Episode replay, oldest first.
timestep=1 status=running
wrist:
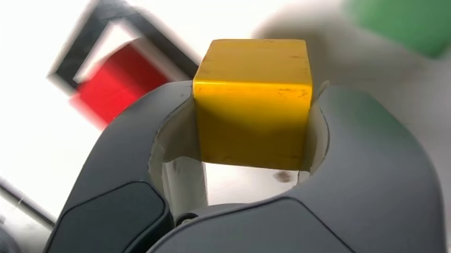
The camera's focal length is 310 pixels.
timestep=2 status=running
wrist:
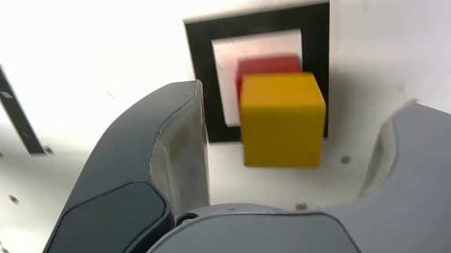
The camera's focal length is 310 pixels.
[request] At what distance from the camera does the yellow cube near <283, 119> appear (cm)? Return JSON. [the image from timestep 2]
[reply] {"answer_cm": 16}
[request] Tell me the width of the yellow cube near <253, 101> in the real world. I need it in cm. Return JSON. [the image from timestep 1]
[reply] {"answer_cm": 4}
